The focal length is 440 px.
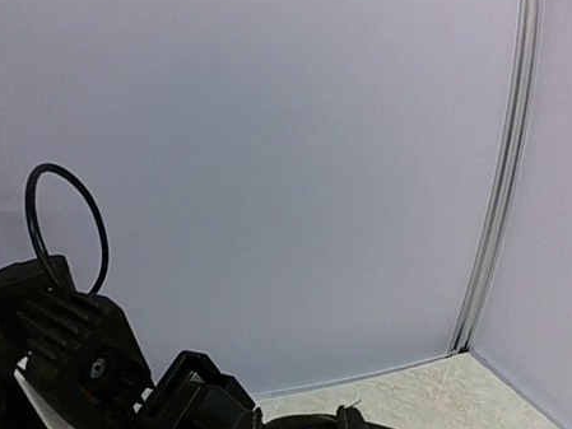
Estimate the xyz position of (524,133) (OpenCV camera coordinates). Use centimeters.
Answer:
(41.7, -14.1, 67.3)

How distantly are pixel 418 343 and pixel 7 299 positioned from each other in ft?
2.413

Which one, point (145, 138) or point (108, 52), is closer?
point (108, 52)

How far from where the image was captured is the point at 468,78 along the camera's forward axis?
0.629 m

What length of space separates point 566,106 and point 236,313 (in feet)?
2.011

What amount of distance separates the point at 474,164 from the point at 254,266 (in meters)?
0.406

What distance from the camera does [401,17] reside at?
558 mm

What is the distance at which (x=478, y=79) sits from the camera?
2.093 feet

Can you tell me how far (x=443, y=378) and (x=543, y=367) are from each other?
0.178 meters

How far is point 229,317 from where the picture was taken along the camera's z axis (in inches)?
24.15

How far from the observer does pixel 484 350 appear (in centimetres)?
75.7

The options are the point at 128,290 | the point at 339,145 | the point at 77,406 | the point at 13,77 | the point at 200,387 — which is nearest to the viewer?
the point at 77,406

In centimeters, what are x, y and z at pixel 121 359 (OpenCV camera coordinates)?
(-5.3, 4.7, 12.8)

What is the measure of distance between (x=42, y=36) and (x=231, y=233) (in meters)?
0.346

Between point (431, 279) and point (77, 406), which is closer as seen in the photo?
point (77, 406)

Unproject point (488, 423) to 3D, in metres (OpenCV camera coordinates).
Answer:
(0.311, 0.325, 0.569)

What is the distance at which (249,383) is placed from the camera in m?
0.664

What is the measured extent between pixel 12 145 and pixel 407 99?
1.751 ft

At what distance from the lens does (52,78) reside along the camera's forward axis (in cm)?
43.6

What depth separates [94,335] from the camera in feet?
0.375

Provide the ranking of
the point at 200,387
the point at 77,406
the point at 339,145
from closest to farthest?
1. the point at 77,406
2. the point at 200,387
3. the point at 339,145

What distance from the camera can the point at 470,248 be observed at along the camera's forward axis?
0.747 m
